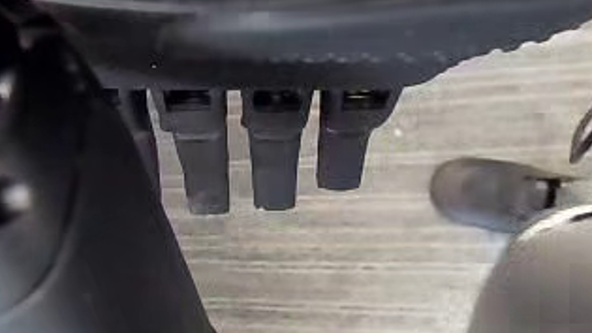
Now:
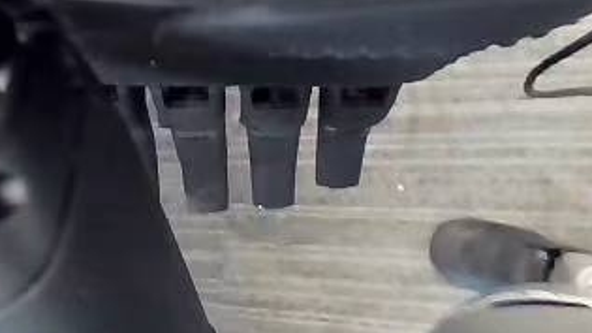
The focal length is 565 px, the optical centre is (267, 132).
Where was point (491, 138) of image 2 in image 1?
[484, 76]
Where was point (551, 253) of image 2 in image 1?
[551, 183]
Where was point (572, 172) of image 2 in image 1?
[565, 104]
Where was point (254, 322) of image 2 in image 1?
[258, 275]
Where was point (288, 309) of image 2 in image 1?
[292, 260]
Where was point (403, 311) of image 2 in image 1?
[406, 252]
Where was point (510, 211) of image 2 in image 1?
[506, 148]
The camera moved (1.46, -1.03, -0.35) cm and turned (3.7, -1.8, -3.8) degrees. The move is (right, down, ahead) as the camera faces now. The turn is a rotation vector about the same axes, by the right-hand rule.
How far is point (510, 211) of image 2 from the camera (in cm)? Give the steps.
In image 1: (506, 148)
Lens distortion: small
Corrected for the turn = (506, 148) rotated by (-3.7, 1.8, 3.8) degrees = (526, 202)
Disparity in x = 526 - 510 = 16 px
Pixels from centre = 526 - 267 = 259 px
Depth = (focal length × move right - pixels from centre × move ahead) / disparity = (565 × 1.46 - 259 × (-0.35)) / 16 = (824.9 - (-90.65)) / 16 = 915.55 / 16 = 57.2 cm
